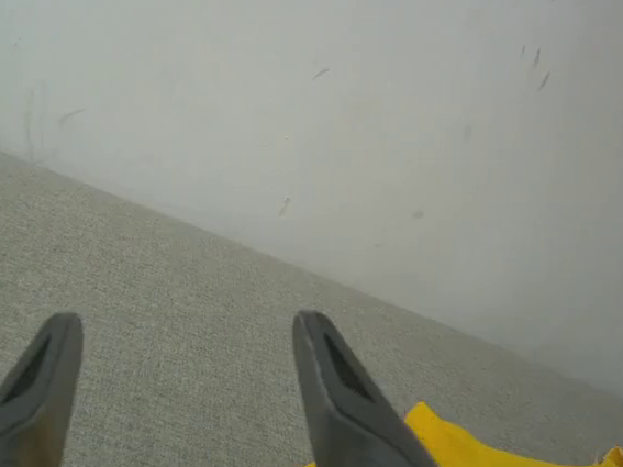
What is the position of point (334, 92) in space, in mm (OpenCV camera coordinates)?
(18, -126, 507)

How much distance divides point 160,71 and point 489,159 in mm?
315

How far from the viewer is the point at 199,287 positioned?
1.061 feet

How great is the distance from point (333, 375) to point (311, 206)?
470 mm

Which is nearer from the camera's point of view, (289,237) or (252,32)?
(252,32)

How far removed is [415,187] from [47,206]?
1.159 ft

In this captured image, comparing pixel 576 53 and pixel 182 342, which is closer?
pixel 182 342

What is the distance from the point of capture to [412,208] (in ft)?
1.866

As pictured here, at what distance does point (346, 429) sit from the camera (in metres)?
0.082

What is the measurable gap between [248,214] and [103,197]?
200 millimetres

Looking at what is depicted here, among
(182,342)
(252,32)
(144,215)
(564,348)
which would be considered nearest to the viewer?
(182,342)

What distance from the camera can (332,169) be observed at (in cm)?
54.2

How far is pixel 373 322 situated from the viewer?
398 millimetres

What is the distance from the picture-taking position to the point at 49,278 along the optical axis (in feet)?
0.844

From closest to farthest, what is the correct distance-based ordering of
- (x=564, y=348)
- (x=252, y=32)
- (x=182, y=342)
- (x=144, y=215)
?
(x=182, y=342), (x=144, y=215), (x=252, y=32), (x=564, y=348)

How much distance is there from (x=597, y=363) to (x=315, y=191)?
0.395m

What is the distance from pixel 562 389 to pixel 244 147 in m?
0.335

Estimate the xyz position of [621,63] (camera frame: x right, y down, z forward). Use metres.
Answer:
(0.261, -0.145, 0.521)

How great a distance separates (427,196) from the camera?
1.851ft

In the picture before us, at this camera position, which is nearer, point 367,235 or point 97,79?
point 97,79

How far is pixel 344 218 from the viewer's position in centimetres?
56.8

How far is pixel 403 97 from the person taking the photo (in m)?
0.515

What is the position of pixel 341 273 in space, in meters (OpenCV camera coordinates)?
(0.029, 0.043, 0.595)
